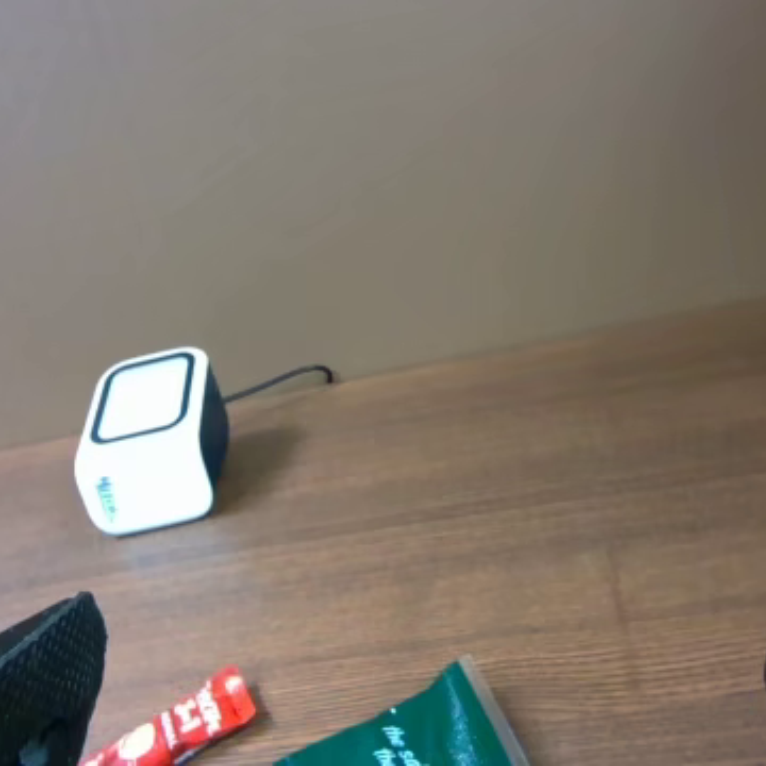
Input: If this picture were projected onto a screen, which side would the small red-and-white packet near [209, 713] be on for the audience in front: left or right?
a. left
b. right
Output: a. left
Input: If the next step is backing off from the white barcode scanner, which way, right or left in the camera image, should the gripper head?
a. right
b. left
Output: a. right
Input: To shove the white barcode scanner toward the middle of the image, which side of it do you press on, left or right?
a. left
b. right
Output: a. left
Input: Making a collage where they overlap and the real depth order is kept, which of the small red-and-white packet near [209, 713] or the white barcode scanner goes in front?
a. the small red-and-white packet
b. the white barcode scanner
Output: a. the small red-and-white packet
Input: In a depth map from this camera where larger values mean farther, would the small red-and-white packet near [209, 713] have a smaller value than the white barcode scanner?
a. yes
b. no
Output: a. yes
